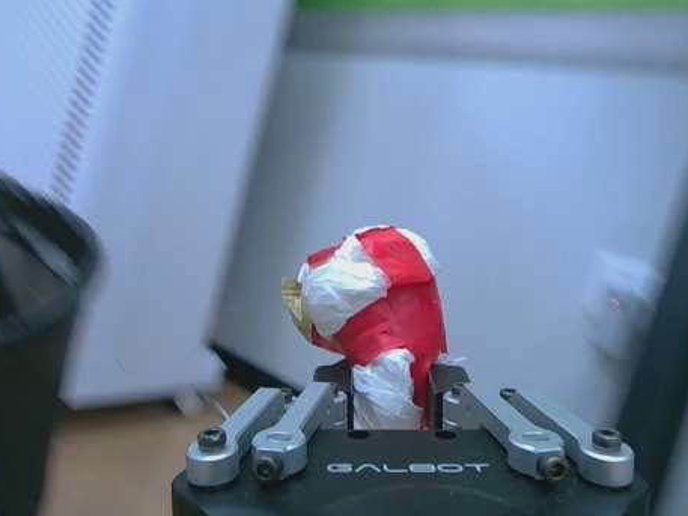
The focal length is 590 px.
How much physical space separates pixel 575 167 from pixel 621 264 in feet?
0.496

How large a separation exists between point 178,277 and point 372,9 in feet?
1.977

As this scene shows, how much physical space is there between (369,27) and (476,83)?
26.3 centimetres

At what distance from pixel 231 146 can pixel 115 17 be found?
0.248m

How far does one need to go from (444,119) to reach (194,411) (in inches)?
25.66

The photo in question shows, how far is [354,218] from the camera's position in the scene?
3.489ft

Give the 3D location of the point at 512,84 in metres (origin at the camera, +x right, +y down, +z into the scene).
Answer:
(0.260, -0.268, 0.897)

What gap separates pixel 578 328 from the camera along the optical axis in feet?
2.659

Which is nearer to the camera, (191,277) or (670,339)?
(670,339)

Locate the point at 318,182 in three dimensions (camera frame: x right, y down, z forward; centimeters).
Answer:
(-4.9, -14.4, 112.7)

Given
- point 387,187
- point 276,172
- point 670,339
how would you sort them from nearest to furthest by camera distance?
point 670,339
point 387,187
point 276,172

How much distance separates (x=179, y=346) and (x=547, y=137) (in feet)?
2.122

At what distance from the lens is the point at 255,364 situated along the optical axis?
1191 millimetres

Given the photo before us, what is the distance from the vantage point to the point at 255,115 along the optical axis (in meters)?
0.926

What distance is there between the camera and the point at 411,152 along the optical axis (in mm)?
1002

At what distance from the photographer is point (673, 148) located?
0.752 metres

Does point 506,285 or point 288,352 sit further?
point 288,352

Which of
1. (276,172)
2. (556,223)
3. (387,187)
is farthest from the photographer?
(276,172)

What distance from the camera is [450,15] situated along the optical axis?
3.198ft

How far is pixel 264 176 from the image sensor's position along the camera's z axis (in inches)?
47.95

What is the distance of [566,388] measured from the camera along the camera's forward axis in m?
0.813

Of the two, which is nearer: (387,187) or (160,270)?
(160,270)

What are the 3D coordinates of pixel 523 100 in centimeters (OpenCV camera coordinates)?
(27.3, -24.1, 88.4)
